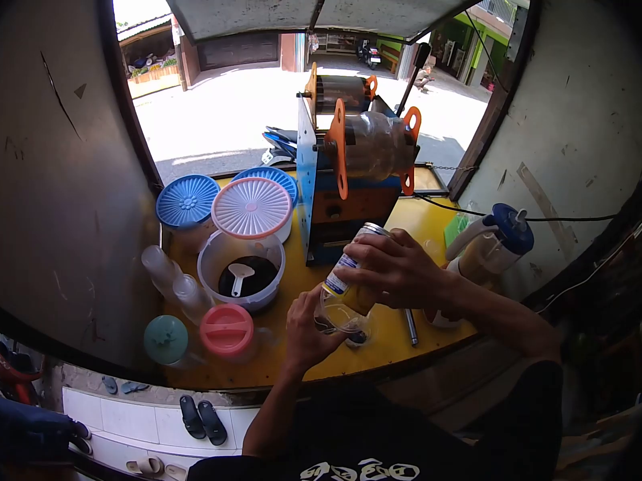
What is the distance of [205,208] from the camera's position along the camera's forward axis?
63.1 cm

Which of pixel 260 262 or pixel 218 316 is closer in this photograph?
pixel 218 316

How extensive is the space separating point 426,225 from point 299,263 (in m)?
0.579

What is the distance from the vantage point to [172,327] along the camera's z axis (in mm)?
465

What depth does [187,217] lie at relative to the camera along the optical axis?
61.0 cm

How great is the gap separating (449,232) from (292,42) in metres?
5.895

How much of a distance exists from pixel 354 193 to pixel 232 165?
9.286 feet

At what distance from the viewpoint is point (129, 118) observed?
426mm

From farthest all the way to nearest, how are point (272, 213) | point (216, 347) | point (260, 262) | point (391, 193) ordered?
point (260, 262) > point (272, 213) > point (391, 193) > point (216, 347)

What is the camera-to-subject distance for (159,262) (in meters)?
0.484

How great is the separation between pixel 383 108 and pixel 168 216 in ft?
2.075

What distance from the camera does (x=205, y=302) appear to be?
56.9 cm

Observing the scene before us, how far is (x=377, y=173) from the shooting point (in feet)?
1.320

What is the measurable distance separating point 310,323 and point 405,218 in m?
0.741

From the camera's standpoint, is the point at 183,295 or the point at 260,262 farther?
the point at 260,262

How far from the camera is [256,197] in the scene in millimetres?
652

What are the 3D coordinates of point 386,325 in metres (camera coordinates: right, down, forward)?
(0.189, 0.239, 0.659)

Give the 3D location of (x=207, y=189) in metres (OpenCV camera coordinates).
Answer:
(-0.336, -0.153, 0.673)

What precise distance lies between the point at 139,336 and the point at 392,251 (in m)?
0.686

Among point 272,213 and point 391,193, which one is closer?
point 391,193

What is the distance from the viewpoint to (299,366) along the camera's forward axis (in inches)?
13.26

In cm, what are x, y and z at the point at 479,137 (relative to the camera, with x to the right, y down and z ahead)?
(65.3, -42.1, 79.7)

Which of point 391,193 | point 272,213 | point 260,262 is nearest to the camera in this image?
point 391,193
